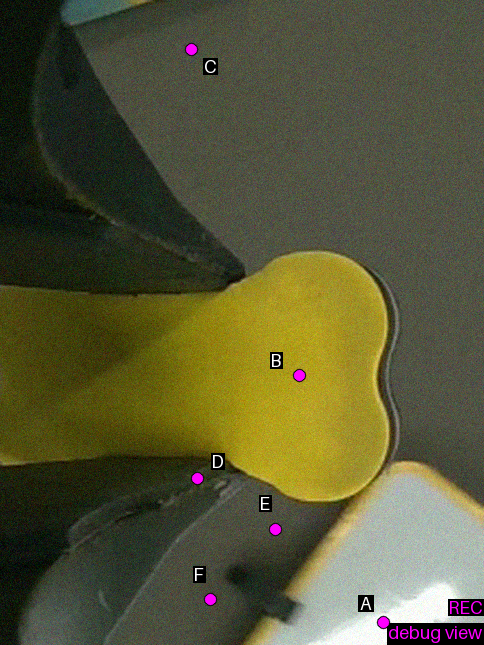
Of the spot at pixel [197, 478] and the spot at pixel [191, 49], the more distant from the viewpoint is the spot at pixel [191, 49].
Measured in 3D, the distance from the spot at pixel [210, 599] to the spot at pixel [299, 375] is 0.313 m.
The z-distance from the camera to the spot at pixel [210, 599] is 0.413 m.
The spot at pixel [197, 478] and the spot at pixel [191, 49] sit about 0.303 m from each other.
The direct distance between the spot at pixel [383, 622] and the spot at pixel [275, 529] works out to 0.073 m.
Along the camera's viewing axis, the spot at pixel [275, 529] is 0.429 m out.
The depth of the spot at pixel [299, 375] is 0.131 m.
